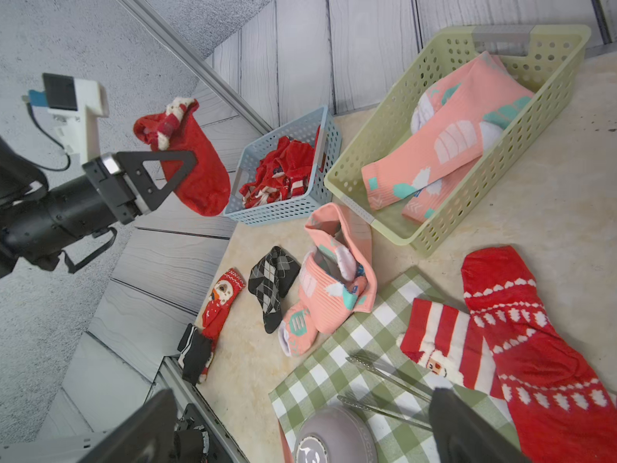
The spot at pixel (243, 287) and the spot at pixel (185, 115): distance?
A. 75.7 centimeters
B. 40.3 centimeters

B.

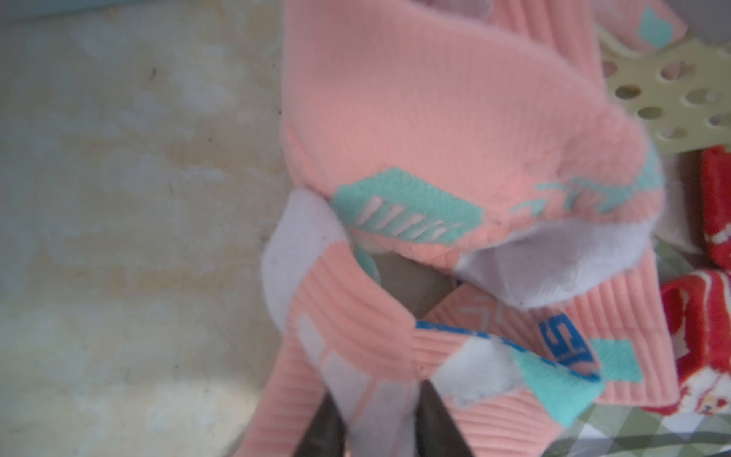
The spot at pixel (174, 203) and the spot at pixel (575, 244): distance?
A. 30.4 centimeters
B. 14.0 centimeters

B.

